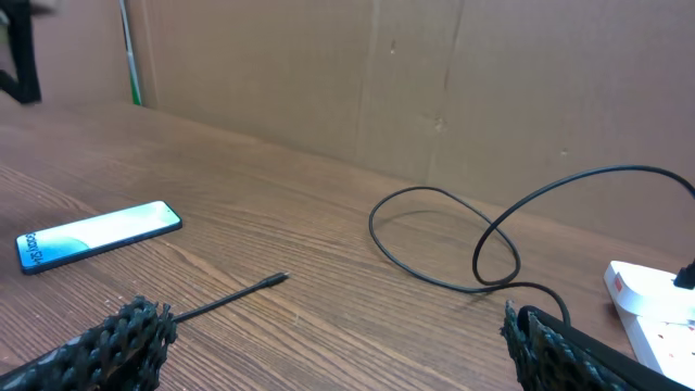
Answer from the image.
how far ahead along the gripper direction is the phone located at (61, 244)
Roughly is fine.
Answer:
Approximately 25 cm
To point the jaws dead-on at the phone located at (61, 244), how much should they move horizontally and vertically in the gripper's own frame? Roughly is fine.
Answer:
31 cm left, 14 cm down
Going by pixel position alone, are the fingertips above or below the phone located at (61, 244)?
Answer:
Below
